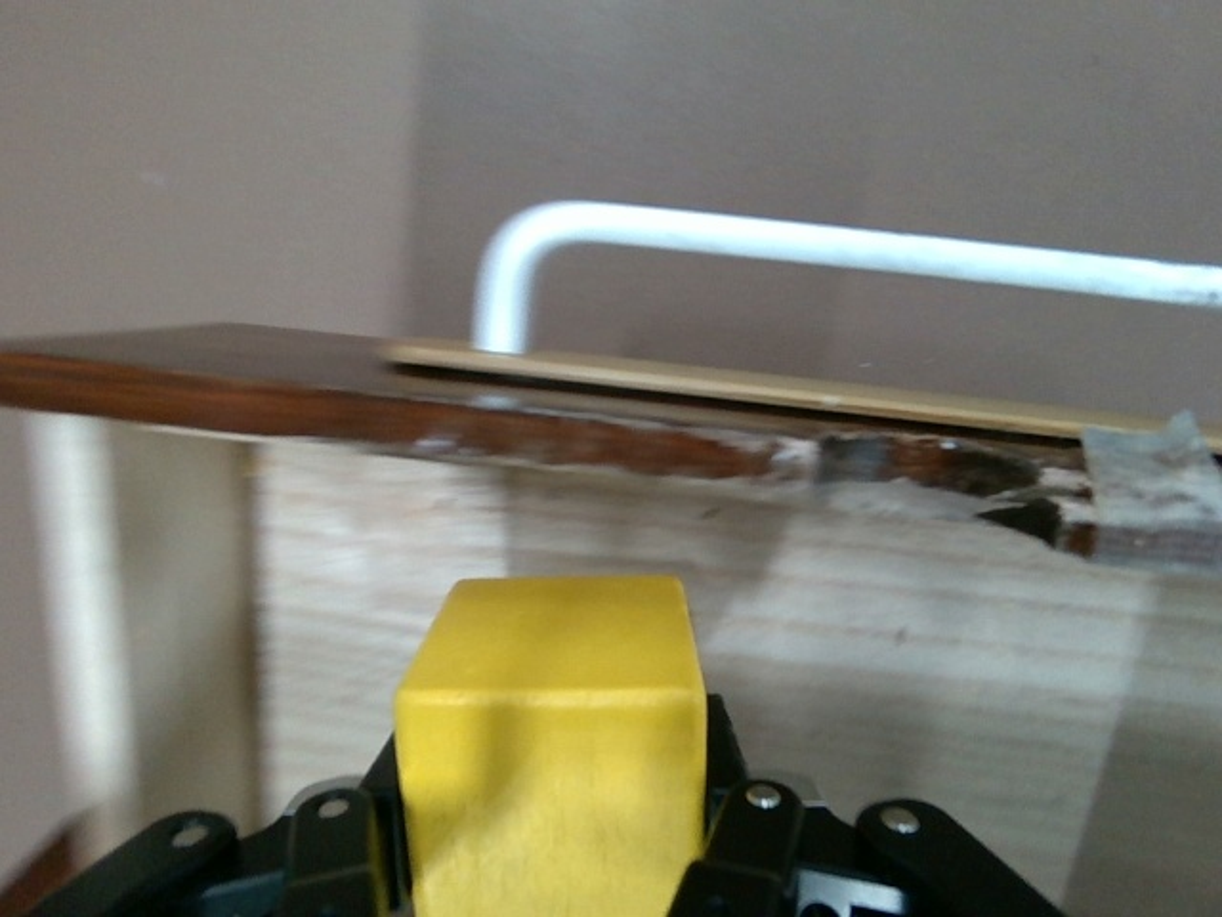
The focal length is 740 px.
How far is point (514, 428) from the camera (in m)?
0.117
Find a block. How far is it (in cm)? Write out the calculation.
Location: (548, 734)
Opposite edges: (396, 746), (705, 746)
Size in the image = 705 - 396 = 309 px
True size ~ 4.9 cm
Distance = focal length * true size / size in the image = 740 * 4.9 / 309 = 11.7 cm
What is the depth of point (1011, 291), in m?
0.276
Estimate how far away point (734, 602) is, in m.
0.201
